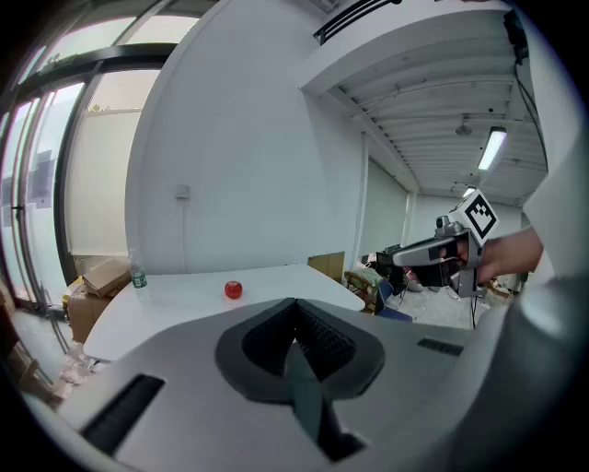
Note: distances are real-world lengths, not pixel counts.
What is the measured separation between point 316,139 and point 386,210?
2432 millimetres

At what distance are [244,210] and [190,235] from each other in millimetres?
376

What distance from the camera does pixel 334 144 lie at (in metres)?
1.30

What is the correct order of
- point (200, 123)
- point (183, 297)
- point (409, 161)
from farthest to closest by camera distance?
1. point (409, 161)
2. point (200, 123)
3. point (183, 297)

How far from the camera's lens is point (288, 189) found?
1.07m

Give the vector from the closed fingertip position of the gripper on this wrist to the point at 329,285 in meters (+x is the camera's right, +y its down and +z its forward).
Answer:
(0.178, 0.232, 0.625)

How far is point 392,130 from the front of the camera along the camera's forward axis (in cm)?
168.0

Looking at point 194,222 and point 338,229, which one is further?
point 338,229

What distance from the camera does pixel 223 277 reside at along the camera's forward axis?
2.306 feet

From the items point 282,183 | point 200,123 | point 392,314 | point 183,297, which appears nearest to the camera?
point 183,297

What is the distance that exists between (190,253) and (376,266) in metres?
2.46

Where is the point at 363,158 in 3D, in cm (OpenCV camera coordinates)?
(92.5, -104.0, 165.7)

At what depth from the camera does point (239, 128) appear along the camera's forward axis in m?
0.77

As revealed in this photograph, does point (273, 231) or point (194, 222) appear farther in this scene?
point (273, 231)

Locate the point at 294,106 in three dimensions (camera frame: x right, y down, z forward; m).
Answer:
(-0.012, -1.113, 0.961)

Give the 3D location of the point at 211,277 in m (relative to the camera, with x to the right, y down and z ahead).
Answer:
(-0.463, 0.237, 0.679)

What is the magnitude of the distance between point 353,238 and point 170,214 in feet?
6.11

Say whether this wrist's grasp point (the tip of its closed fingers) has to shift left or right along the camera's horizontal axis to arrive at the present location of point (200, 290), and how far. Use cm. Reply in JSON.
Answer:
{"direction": "left", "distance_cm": 44.7}

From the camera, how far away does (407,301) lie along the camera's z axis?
1.98 m

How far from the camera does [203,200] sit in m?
0.75

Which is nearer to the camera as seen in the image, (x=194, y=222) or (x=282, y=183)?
(x=194, y=222)

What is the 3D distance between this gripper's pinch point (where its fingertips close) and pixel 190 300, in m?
0.61

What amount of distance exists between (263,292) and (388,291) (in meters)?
1.38

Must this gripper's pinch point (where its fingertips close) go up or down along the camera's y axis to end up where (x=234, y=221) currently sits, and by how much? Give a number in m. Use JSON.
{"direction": "up", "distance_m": 0.135}

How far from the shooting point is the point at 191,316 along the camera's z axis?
38.4 cm

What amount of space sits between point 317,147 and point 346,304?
128.4 cm

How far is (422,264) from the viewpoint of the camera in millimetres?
162
